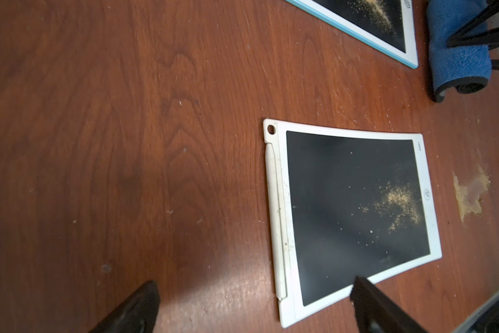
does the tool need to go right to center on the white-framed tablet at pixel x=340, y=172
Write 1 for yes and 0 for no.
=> 1
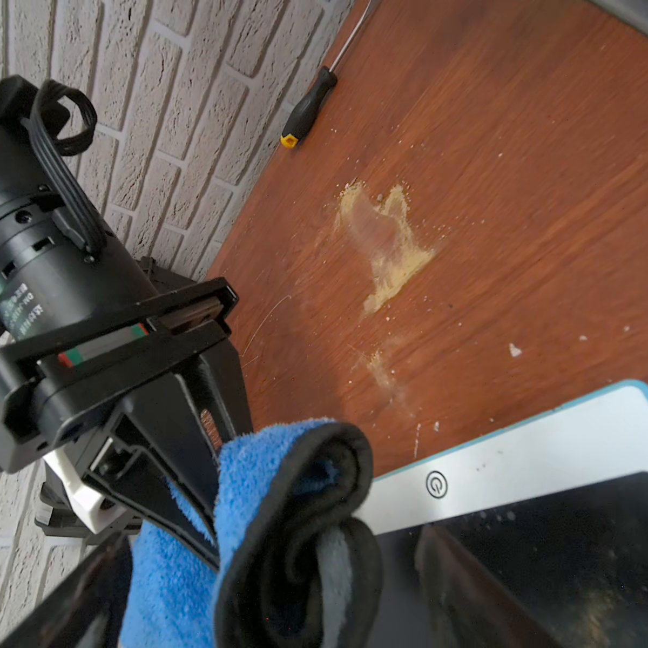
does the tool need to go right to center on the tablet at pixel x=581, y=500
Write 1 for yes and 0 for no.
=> 1
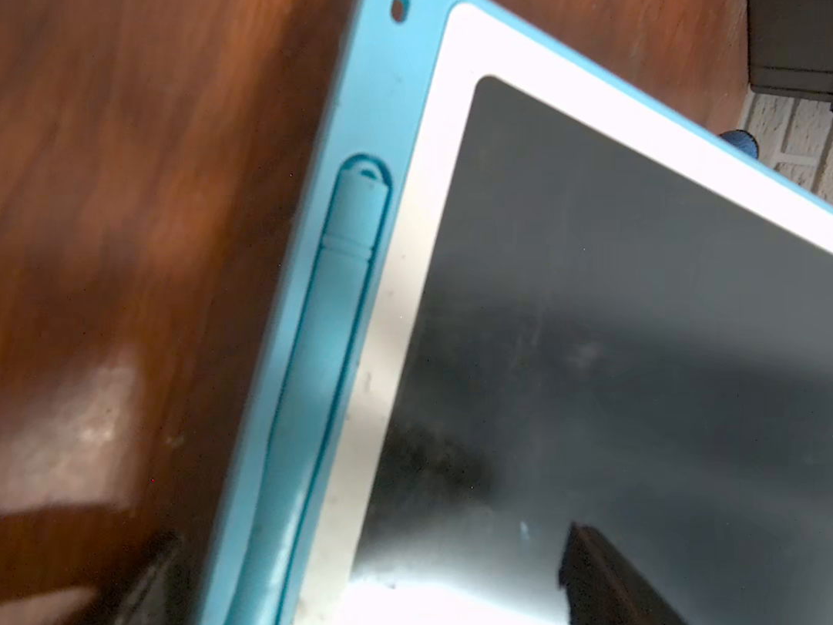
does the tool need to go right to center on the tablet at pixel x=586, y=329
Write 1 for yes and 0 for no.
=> 1
